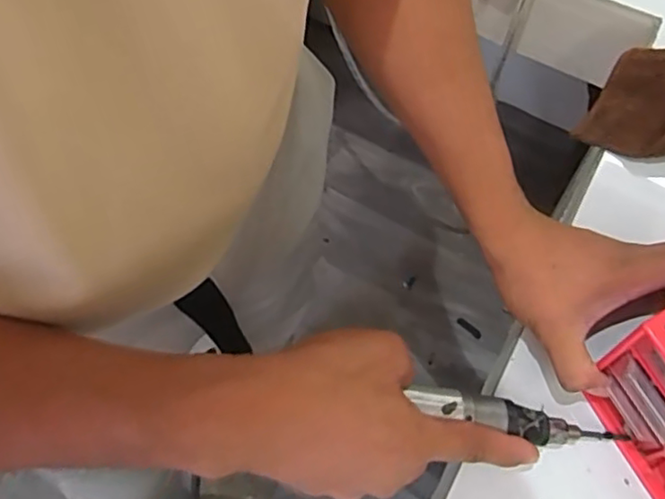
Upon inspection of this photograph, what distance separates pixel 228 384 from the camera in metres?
0.291

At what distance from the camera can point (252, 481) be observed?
1.117 metres

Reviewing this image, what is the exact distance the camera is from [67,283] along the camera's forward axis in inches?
10.48

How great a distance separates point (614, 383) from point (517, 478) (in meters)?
0.084

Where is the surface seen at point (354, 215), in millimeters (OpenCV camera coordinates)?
(54, -79, 1341)

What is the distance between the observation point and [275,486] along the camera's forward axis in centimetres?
111.1

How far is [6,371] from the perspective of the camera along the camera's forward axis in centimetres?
26.9

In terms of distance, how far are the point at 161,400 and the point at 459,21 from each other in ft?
0.848

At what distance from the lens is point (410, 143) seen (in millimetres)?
1424

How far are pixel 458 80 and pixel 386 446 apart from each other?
0.213 meters

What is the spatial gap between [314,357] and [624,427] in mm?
222

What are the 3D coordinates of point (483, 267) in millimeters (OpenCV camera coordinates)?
(321, 34, 1268)

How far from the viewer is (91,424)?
0.272m

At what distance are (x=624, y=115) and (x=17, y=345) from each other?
468mm

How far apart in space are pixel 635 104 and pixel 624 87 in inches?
0.76

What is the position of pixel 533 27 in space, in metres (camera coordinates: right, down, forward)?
(0.222, -0.244, 0.631)

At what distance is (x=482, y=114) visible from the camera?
1.231 ft

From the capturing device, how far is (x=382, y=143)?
1.426 metres
